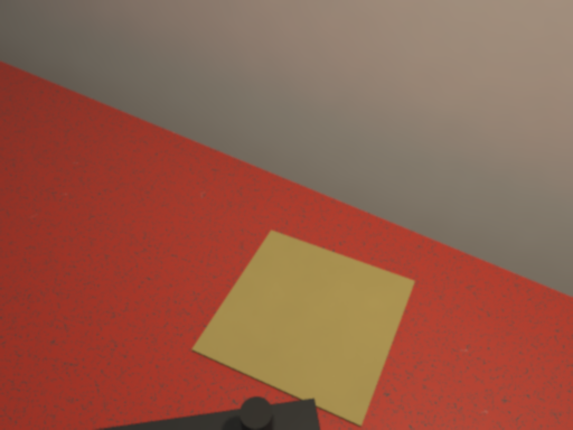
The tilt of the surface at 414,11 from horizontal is 90 degrees.
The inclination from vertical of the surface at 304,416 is 90 degrees.
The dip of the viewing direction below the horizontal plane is 46 degrees.
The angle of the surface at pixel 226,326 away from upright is 90 degrees.
